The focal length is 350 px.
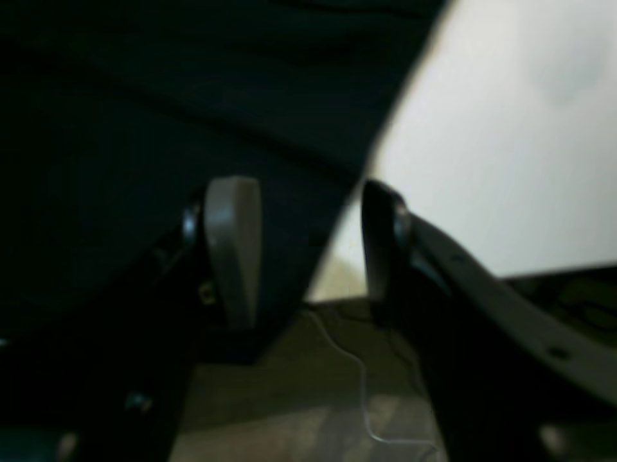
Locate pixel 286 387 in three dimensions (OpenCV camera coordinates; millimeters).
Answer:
(-57, 405, 907)

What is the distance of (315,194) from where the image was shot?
158 mm

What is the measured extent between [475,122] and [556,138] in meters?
0.05

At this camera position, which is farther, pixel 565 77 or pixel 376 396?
pixel 376 396

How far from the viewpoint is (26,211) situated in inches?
5.35

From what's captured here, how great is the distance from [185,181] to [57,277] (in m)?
0.06

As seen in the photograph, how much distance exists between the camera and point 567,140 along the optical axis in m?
0.19

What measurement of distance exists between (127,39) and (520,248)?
0.21m

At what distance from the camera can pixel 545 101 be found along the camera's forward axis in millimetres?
182

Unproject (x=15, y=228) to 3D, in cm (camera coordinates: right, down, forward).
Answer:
(-11.3, -0.1, 13.5)

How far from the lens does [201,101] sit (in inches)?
5.75

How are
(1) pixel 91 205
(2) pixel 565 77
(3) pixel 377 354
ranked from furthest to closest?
1. (3) pixel 377 354
2. (2) pixel 565 77
3. (1) pixel 91 205

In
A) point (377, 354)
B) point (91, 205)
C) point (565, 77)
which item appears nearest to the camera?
point (91, 205)

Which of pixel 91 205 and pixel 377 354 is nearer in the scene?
pixel 91 205

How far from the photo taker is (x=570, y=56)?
0.18m

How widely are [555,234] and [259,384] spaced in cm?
84.2

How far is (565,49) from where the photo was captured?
183 mm

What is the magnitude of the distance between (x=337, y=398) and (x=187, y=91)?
3.115 ft

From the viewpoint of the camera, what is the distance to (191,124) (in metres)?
0.15

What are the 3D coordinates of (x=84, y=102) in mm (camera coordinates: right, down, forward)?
(-88, -51, 138)

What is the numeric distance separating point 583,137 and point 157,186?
0.22 meters

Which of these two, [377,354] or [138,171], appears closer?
[138,171]

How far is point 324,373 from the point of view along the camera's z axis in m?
0.93
